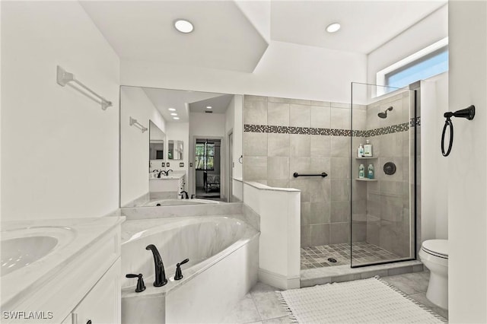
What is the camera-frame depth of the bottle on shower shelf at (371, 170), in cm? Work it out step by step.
Edges: (370, 163), (370, 179)
True size across the line of sight ≈ 18.2 cm
Size in pixels = 179 - 163 = 16 px
Focal length ≈ 220 px
Distance = focal length * true size / size in pixels = 220 * 18.2 / 16 = 250.2 cm
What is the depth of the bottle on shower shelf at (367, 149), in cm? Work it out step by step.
Edges: (367, 139), (368, 157)
True size across the line of sight ≈ 21.0 cm
Size in pixels = sqrt((368 - 367)^2 + (157 - 139)^2) = 18 px
Distance = focal length * true size / size in pixels = 220 * 21.0 / 18 = 256.7 cm
